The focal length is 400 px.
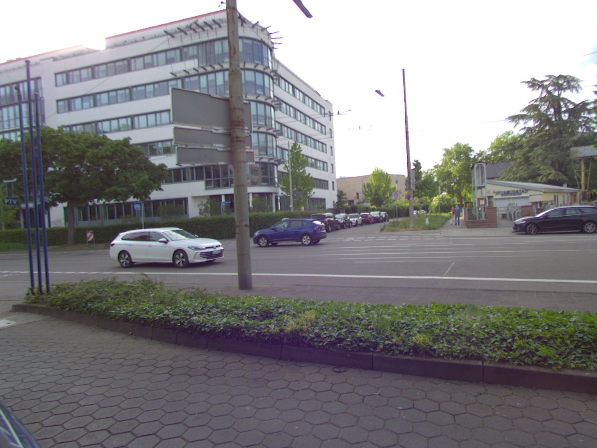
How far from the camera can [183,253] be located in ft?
51.4

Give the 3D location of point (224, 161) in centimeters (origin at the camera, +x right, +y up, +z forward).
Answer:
(-170, 139, 945)

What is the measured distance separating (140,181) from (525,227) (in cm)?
2657

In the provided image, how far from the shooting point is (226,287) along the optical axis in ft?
33.9

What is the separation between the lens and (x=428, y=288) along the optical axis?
8968 millimetres

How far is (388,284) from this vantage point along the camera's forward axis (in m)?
9.67

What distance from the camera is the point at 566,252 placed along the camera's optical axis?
42.5 feet

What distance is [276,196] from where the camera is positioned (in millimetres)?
50874

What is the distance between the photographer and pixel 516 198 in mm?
40292

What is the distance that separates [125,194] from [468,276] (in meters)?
27.5

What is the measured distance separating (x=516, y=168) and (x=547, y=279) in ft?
238

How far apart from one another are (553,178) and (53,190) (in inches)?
2550

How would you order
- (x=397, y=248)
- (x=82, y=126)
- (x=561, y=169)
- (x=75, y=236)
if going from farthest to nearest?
1. (x=561, y=169)
2. (x=82, y=126)
3. (x=75, y=236)
4. (x=397, y=248)

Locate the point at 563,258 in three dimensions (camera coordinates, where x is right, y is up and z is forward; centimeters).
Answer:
(792, -101, 1160)

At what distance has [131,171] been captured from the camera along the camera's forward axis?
32.5 meters

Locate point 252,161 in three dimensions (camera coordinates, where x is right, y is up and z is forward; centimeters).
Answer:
(-111, 148, 998)

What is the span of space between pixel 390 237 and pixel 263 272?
49.9ft

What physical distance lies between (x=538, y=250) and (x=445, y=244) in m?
4.80

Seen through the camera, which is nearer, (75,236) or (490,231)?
(490,231)

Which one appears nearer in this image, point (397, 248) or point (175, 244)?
point (175, 244)

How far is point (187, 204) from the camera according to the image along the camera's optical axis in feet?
143

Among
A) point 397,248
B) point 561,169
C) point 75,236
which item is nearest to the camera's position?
point 397,248

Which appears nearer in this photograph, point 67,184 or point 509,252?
point 509,252
